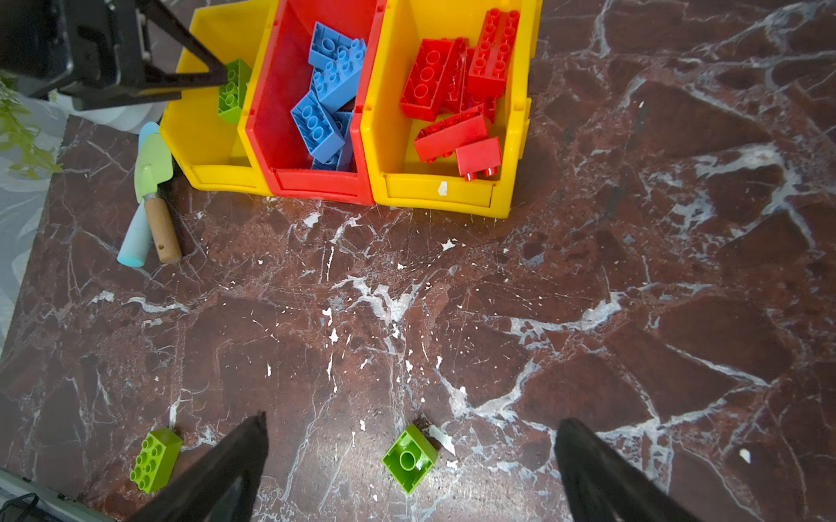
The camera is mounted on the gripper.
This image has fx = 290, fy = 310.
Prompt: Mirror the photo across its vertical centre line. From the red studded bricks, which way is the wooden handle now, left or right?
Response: right

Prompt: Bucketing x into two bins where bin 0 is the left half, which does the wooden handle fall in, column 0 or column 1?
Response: column 0

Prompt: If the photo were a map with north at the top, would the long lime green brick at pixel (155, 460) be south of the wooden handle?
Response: yes

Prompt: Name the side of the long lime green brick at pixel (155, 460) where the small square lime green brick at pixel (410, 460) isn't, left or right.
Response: left

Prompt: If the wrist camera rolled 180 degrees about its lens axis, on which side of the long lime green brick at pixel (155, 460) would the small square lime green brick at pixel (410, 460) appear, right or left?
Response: left

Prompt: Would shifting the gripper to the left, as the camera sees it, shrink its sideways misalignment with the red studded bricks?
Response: no

